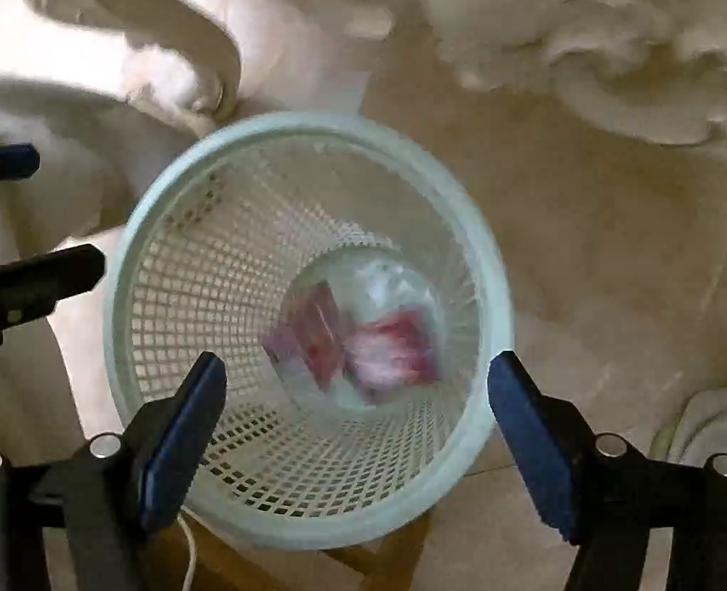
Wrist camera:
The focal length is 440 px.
[request] Which one is more distant from the lens: pixel (574, 272) or pixel (656, 473)? Return JSON.
[reply] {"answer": "pixel (574, 272)"}
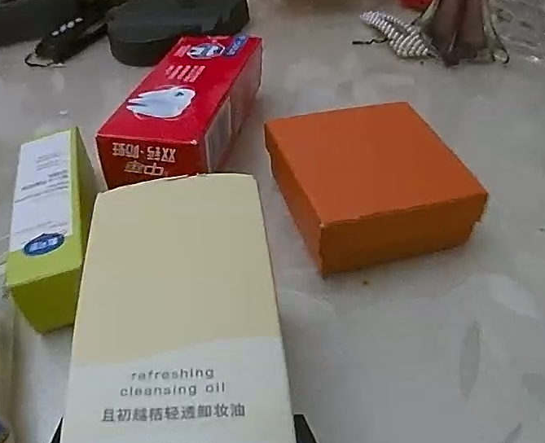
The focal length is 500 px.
[request] Which one is more distant from the lens: pixel (169, 61) or pixel (269, 138)? Return JSON.
[reply] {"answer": "pixel (169, 61)"}
